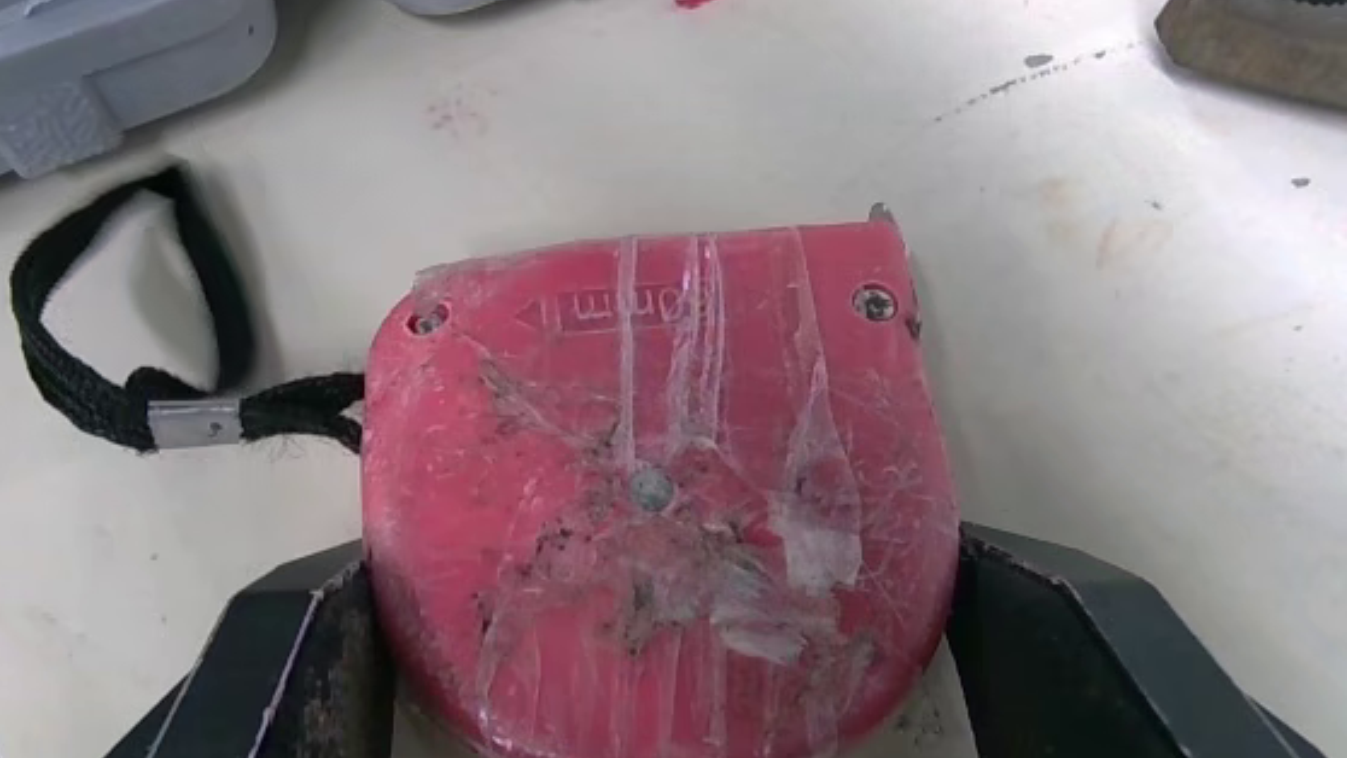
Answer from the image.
Question: In the real world, how wide is the black strap?
[A] 0.7 cm
[B] 1.4 cm
[C] 2.8 cm
[D] 5.6 cm
Answer: [C] 2.8 cm

